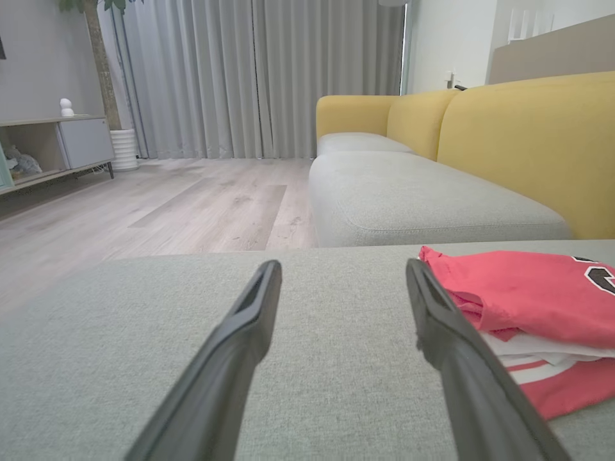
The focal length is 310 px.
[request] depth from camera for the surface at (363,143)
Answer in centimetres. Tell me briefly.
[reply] In this image, the depth of the surface at (363,143) is roughly 196.6 centimetres.
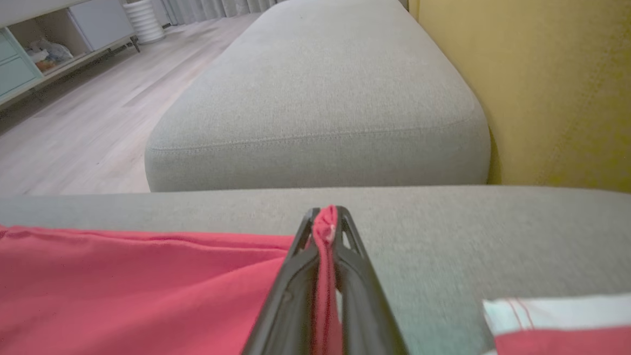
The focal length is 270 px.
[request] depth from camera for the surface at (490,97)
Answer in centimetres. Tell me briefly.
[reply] In this image, the depth of the surface at (490,97) is roughly 40.1 centimetres.
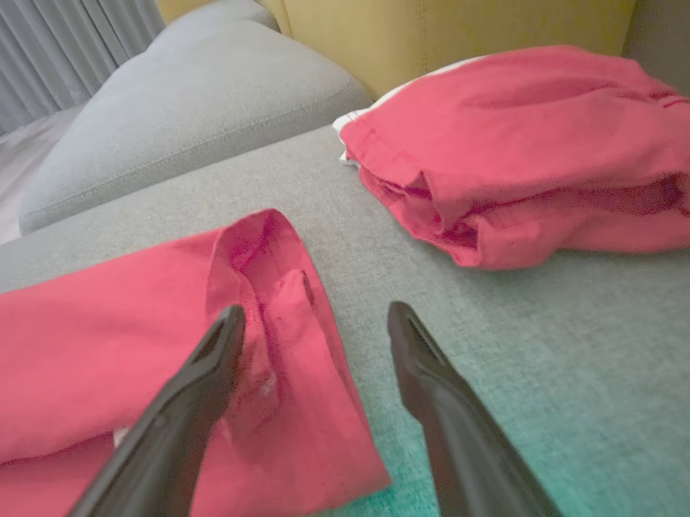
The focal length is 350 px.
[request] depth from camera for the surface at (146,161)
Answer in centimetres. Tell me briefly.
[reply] In this image, the depth of the surface at (146,161) is roughly 45.7 centimetres.
